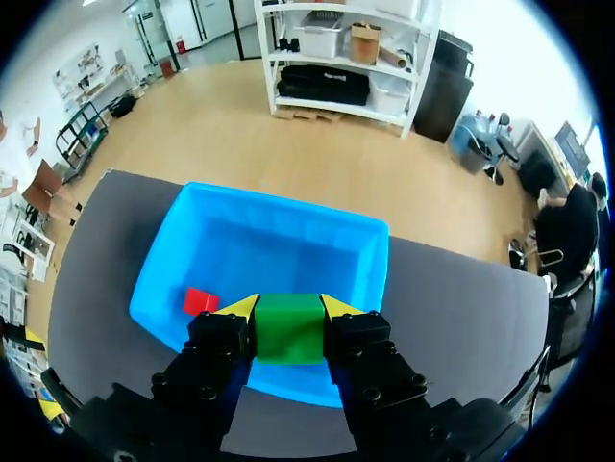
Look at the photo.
the depth at the green cube @ (287, 331)? A rough figure will do. About 9 centimetres
camera to the spot at pixel (318, 214) distance pls
A rough figure will do. About 19 centimetres
Tell me the distance between the camera and the spot at pixel (177, 127). A rough figure will do. About 157 centimetres
Out of the spot at pixel (261, 114) and the spot at pixel (318, 174), which is closer in? The spot at pixel (318, 174)
